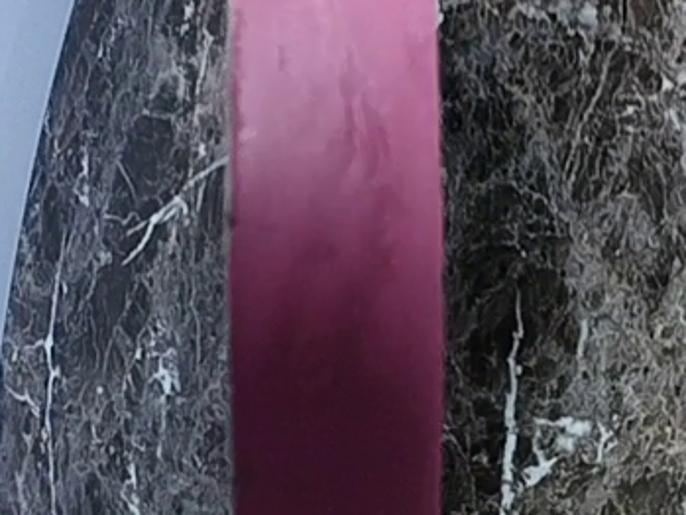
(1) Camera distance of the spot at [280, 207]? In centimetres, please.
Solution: 6.7
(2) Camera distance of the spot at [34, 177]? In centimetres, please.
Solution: 57.2
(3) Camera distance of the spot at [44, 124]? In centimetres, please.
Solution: 56.5
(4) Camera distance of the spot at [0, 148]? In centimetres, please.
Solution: 56.6
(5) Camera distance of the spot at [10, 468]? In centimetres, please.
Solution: 59.1
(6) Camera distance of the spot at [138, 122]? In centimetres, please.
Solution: 48.2
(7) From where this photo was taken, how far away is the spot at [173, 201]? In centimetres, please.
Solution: 45.6
